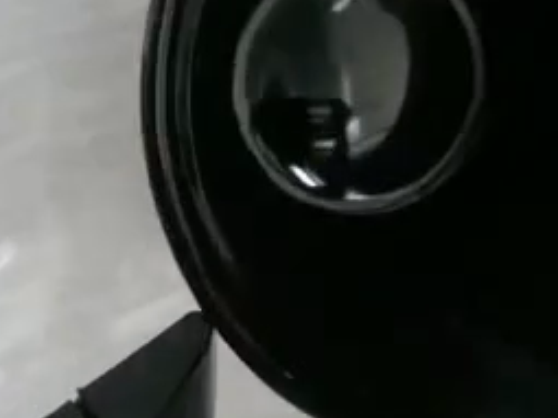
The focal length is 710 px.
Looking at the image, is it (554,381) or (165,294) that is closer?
(554,381)

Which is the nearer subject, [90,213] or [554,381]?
[554,381]

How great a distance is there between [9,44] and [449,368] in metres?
0.156

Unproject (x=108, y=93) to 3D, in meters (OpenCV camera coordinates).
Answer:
(-0.049, -0.033, 0.202)

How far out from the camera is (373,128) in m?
0.181

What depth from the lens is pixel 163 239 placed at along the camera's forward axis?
0.210 meters

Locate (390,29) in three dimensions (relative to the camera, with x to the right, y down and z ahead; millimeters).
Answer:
(27, -44, 176)

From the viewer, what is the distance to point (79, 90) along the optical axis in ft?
0.658

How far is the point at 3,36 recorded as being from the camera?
0.195 metres

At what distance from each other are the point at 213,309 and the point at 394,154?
9.8 centimetres

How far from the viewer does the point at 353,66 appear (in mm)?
177

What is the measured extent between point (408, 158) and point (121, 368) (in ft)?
0.385

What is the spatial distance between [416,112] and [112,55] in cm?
8.7

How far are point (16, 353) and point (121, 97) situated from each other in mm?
82

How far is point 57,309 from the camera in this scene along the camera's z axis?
0.682ft

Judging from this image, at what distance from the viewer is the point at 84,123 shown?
202 mm

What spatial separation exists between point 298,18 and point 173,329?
0.326 ft

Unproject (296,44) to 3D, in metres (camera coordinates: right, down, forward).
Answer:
(0.004, -0.040, 0.173)

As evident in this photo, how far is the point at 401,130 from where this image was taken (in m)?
0.182

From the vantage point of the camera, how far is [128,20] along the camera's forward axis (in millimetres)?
200
